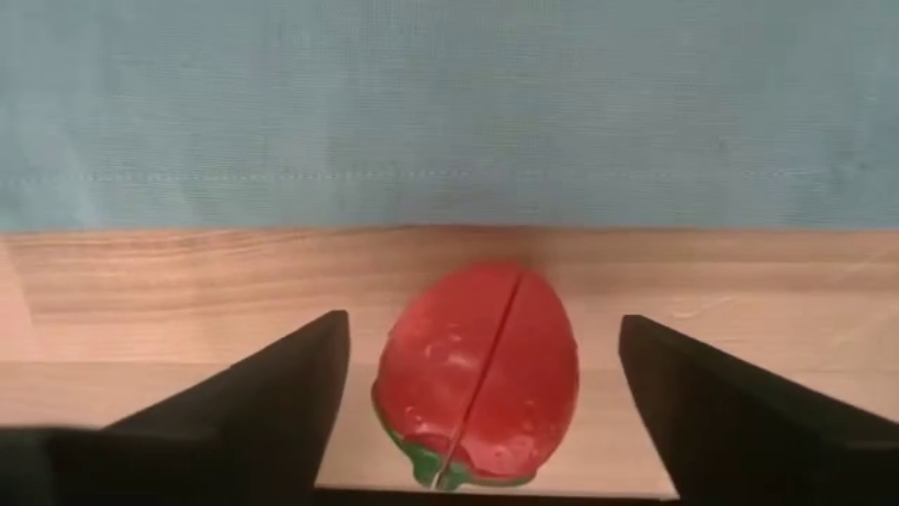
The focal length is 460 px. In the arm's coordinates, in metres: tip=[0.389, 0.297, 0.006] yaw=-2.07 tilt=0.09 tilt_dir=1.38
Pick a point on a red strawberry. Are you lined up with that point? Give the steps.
Red strawberry: pixel (475, 384)
Spot straight below the gripper: (493, 328)
Error right in the picture ≈ -0.004 m
Error up in the picture ≈ 0.005 m, after correcting for the viewing angle (in raw pixels, the point is below the landing spot)
Picture right, in the arm's axes = (cos(yaw), sin(yaw)) = (cos(-2.07), sin(-2.07)) = (-0.479, -0.878)
Picture up, in the arm's axes = (-sin(yaw), cos(yaw)) = (0.878, -0.479)
Move = error right × picture right + error up × picture up = -0.004 × (-0.479, -0.878) + 0.005 × (0.878, -0.479) = (0.006, 0.001) m
Goal = tip + move = (0.389, 0.297) + (0.006, 0.001) = (0.395, 0.298) m
Length of the move = √(0.006² + 0.001²) = 0.006 m
Lined up (within 0.02 m)? 0.006 < 0.02, so yes
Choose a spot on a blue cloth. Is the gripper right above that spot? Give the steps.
Blue cloth: pixel (204, 113)
Spot straight below the gripper: (493, 328)
Error right in the picture ≈ -0.068 m
Error up in the picture ≈ 0.048 m
Picture right, in the arm's axes = (cos(yaw), sin(yaw)) = (cos(-2.07), sin(-2.07)) = (-0.479, -0.878)
Picture up, in the arm's axes = (-sin(yaw), cos(yaw)) = (0.878, -0.479)
Move = error right × picture right + error up × picture up = -0.068 × (-0.479, -0.878) + 0.048 × (0.878, -0.479) = (0.075, 0.037) m
Goal = tip + move = (0.389, 0.297) + (0.075, 0.037) = (0.464, 0.334) m
Length of the move = √(0.075² + 0.037²) = 0.084 m
Lined up (within 0.02 m)? 0.084 ≥ 0.02, so no
